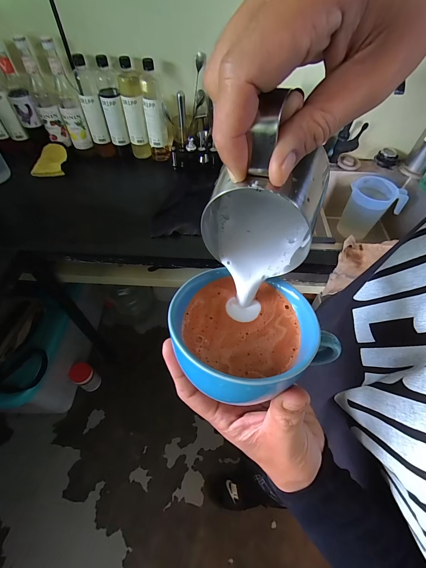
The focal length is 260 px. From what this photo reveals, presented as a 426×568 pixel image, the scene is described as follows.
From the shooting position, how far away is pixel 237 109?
11.1 cm

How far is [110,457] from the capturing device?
1189 mm

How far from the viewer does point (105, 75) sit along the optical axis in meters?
0.75

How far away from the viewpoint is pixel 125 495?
1.11 meters

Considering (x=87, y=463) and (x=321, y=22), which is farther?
(x=87, y=463)

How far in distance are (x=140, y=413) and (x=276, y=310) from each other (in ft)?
4.52

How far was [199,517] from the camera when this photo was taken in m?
1.08

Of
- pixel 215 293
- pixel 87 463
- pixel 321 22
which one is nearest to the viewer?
pixel 321 22

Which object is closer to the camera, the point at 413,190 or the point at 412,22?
the point at 412,22

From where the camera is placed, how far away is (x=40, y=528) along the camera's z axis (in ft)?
3.41

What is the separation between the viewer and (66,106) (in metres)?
0.82

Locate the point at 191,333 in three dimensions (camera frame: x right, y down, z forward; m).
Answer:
(-0.014, 0.033, 0.175)

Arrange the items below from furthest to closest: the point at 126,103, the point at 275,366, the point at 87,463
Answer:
the point at 87,463, the point at 126,103, the point at 275,366

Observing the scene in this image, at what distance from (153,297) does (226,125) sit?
1430 millimetres

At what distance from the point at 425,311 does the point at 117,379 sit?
1.46 metres

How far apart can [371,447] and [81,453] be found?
1366 mm

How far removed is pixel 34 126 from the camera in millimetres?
842

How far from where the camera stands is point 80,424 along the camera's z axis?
1262 mm

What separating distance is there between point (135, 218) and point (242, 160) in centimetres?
71.9

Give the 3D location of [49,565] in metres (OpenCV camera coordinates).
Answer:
(-0.611, 1.054, 0.984)

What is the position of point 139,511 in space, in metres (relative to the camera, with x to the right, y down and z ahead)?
(-0.305, 0.938, 1.083)

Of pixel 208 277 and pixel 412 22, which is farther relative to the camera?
pixel 208 277

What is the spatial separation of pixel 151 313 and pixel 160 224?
0.89 metres
